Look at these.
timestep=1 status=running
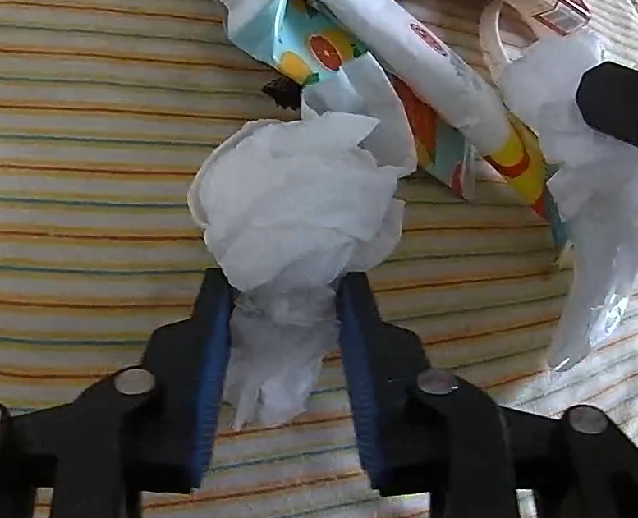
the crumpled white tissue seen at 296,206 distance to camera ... 10.9 cm
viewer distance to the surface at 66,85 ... 12.5 cm
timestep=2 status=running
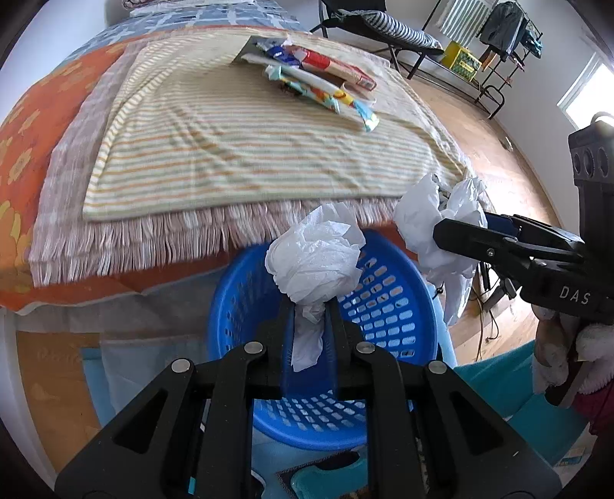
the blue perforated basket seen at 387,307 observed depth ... 31.9 cm
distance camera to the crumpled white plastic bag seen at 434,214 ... 13.0 cm
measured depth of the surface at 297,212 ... 19.5 cm
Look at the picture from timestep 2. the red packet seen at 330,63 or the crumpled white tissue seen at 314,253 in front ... the crumpled white tissue
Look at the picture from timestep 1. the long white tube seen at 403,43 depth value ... 13.0 cm
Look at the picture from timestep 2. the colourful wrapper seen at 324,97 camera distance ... 25.6 cm
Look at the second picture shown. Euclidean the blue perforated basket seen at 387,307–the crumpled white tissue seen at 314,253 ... 25.1 cm
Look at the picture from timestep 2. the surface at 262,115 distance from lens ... 23.0 cm
